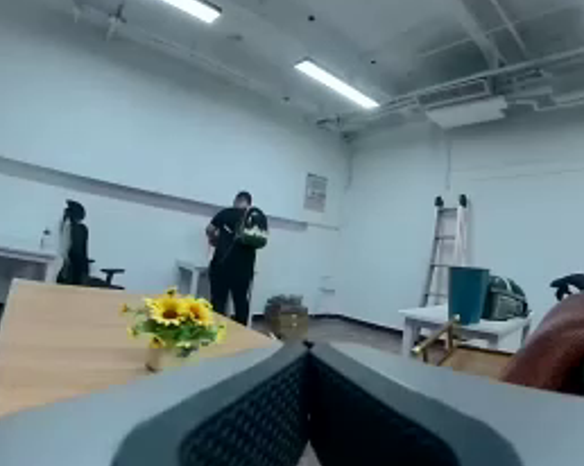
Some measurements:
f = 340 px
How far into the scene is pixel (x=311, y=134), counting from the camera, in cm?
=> approximately 503.8 centimetres
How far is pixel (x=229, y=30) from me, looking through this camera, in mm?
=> approximately 3318 millimetres
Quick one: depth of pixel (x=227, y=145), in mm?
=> approximately 4179 millimetres
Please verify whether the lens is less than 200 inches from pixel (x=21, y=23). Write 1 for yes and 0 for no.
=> 1
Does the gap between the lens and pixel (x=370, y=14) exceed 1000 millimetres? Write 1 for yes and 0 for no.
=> 1
